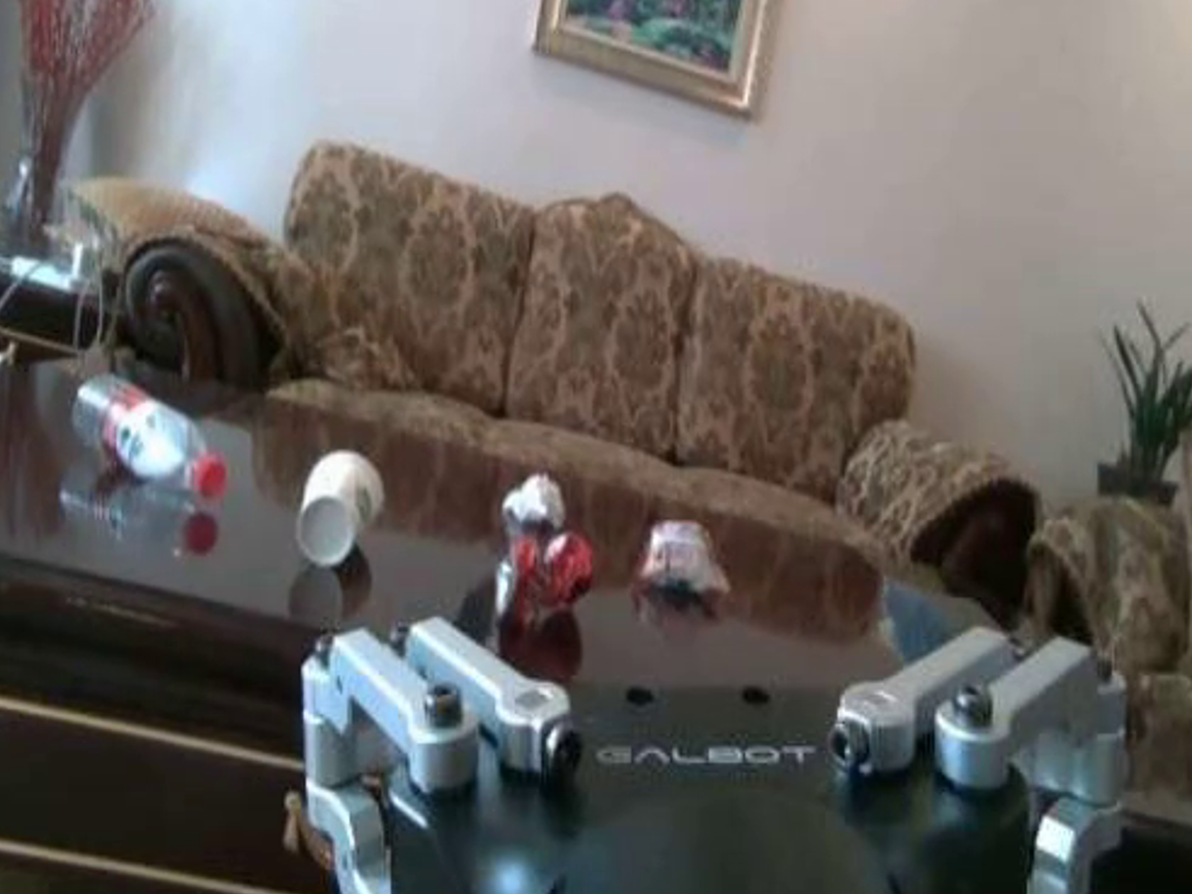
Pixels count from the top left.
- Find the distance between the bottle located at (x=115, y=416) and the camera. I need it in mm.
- 919mm
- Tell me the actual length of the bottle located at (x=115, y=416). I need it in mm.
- 210mm
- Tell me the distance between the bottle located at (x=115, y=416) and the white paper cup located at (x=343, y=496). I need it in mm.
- 326mm
